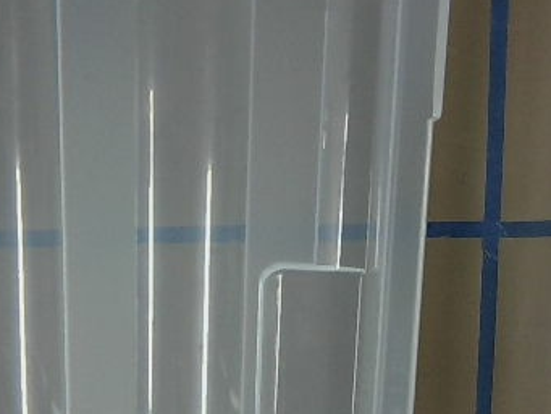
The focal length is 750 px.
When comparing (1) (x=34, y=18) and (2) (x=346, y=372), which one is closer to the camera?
(1) (x=34, y=18)

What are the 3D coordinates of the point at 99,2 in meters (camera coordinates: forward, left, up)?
(0.421, 0.096, 0.112)

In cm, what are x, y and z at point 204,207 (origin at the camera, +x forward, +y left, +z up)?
(44.1, 4.1, -0.1)

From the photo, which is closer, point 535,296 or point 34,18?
point 34,18

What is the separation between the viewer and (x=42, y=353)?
454mm

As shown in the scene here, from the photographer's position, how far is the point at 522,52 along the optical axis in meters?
0.426

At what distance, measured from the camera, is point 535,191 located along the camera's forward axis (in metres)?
0.440

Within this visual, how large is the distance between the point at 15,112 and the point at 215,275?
145mm

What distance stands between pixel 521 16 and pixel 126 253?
26.6 cm

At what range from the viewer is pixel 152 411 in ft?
1.513

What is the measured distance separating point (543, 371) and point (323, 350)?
5.51 inches

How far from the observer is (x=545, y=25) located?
16.69 inches

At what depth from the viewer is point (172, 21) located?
0.423m

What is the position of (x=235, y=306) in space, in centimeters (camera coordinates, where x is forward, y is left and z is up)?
(45.1, 2.4, -6.0)

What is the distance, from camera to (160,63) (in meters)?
0.427

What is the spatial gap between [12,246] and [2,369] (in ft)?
0.250

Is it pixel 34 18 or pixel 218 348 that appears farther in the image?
pixel 218 348

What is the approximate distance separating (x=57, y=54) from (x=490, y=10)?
0.244 metres

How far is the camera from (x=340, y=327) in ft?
1.488

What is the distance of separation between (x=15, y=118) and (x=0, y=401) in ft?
0.560

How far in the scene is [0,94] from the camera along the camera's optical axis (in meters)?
0.429
